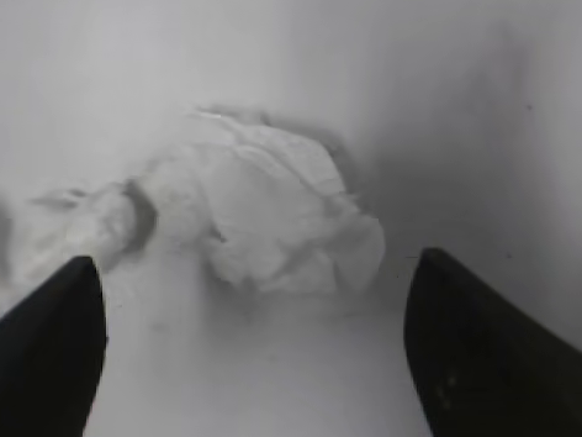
- From this vantage point, how far off is pixel (509, 162)?
- 6.7 inches
- Roughly how far is pixel (94, 370) from pixel (295, 412) in the actual scene?
- 3.0 inches
- How far into the scene is pixel (94, 370), counting from the camera?
- 4.5 inches
